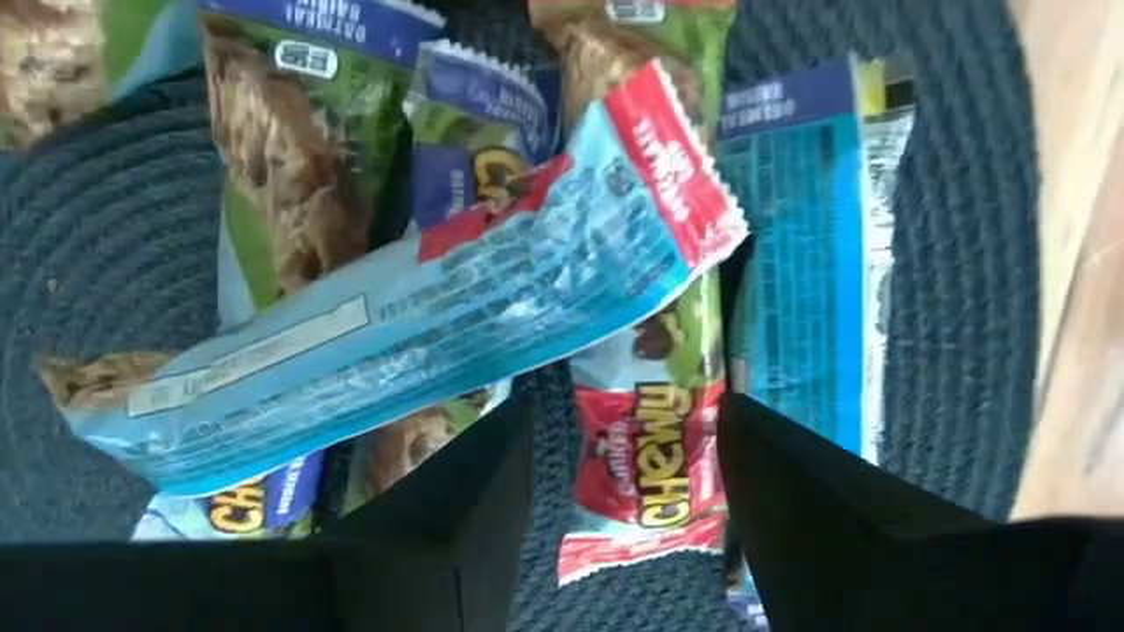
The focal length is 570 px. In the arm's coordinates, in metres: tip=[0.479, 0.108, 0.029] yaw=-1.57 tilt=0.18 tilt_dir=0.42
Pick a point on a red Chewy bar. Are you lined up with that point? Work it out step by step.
Red Chewy bar: at (641, 446)
Where the gripper would land: (626, 415)
Offset right in the image ≈ 0.003 m
Offset up in the image ≈ -0.004 m
Image right, in the arm's axes = (cos(yaw), sin(yaw)) = (cos(-1.57), sin(-1.57)) = (0.001, -1.000)
Image up, in the arm's axes = (-sin(yaw), cos(yaw)) = (1.000, 0.001)
Move = offset right × image right + offset up × image up = 0.003 × (0.001, -1.000) + (-0.004) × (1.000, 0.001) = (-0.004, -0.003) m
Goal = tip + move = (0.479, 0.108) + (-0.004, -0.003) = (0.475, 0.105) m
Length of the move = √((-0.004)² + (-0.003)²) = 0.005 m
Lined up (within 0.02 m)? 0.005 < 0.02, so yes
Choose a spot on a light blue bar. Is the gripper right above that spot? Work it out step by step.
Light blue bar: at (404, 334)
Where the gripper would land: (626, 415)
Offset right in the image ≈ -0.035 m
Offset up in the image ≈ 0.020 m
Image right, in the arm's axes = (cos(yaw), sin(yaw)) = (cos(-1.57), sin(-1.57)) = (0.001, -1.000)
Image up, in the arm's axes = (-sin(yaw), cos(yaw)) = (1.000, 0.001)
Move = offset right × image right + offset up × image up = -0.035 × (0.001, -1.000) + 0.020 × (1.000, 0.001) = (0.020, 0.035) m
Goal = tip + move = (0.479, 0.108) + (0.020, 0.035) = (0.499, 0.143) m
Length of the move = √(0.020² + 0.035²) = 0.040 m
Lined up (within 0.02 m)? 0.040 ≥ 0.02, so no
